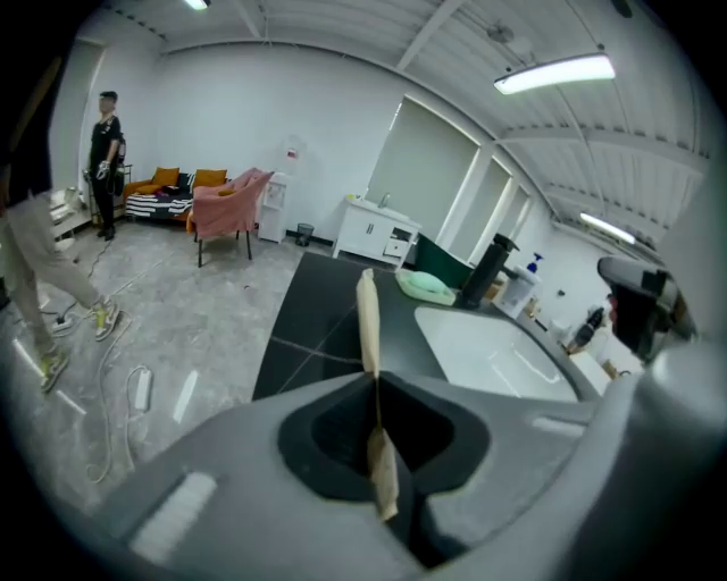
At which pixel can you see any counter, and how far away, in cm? (318,328), 18.0 centimetres
